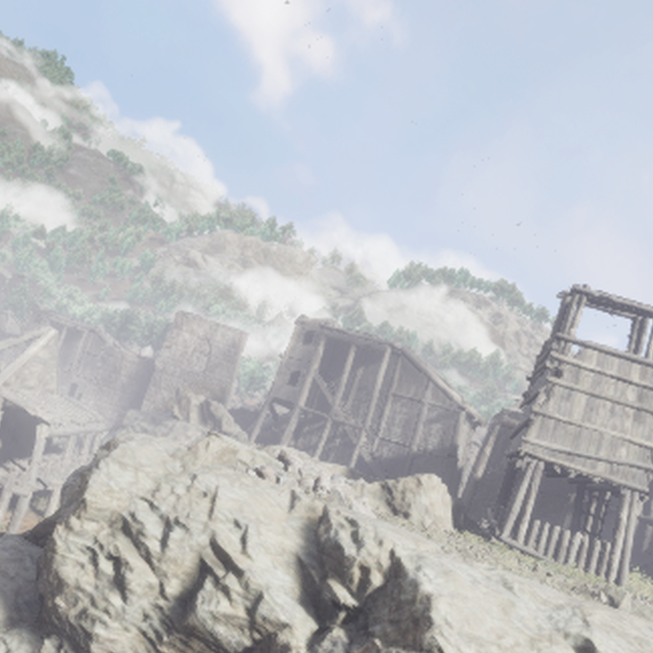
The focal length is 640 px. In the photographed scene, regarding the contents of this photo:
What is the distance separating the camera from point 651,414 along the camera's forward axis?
1878cm

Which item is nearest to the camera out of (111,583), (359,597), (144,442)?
(359,597)

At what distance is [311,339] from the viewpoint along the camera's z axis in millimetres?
44652

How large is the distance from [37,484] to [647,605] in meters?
22.2

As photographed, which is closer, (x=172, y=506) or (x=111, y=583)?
(x=111, y=583)

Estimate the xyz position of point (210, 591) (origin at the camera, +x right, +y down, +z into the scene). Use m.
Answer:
(-2.17, 5.07, 12.12)

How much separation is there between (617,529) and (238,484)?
11.3 metres

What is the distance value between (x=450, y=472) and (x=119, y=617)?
28.2m

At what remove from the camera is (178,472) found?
47.6 feet

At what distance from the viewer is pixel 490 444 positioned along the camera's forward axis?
2998 cm

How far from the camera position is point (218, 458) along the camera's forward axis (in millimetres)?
15422

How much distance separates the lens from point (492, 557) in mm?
15349

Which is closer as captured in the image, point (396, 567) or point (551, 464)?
point (396, 567)

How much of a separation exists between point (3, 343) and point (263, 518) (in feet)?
70.4

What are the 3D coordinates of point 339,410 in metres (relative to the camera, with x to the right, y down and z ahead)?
(0.88, 5.35, 39.47)

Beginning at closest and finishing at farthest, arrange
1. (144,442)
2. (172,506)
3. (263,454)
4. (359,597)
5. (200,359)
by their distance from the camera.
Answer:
(359,597), (172,506), (144,442), (263,454), (200,359)

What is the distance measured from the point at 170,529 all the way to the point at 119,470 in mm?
2035

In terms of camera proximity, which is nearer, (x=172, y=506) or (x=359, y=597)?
(x=359, y=597)

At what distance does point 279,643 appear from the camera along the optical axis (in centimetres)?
1137

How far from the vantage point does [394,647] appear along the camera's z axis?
33.7ft

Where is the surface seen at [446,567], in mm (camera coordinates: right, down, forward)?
(2264, 4570, 11898)

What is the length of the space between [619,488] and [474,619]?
32.7ft

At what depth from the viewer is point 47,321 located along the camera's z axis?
76.2 m
